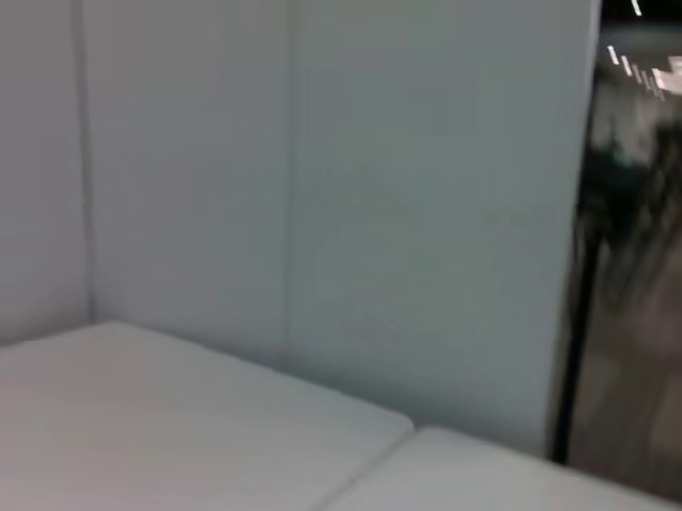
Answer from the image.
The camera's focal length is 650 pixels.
**I want to know how far the surface at (x=244, y=220) is from the camera.**
101.5 cm

**What distance separates the surface at (x=82, y=264) from the camera?**
109.8 cm

**What's the camera depth reading for the surface at (x=253, y=204)?**
100.3 cm

**Determine whether the surface at (x=294, y=456) is positioned at a distance of less than 100 cm from the camera. Write 1 for yes and 0 for no.**
1

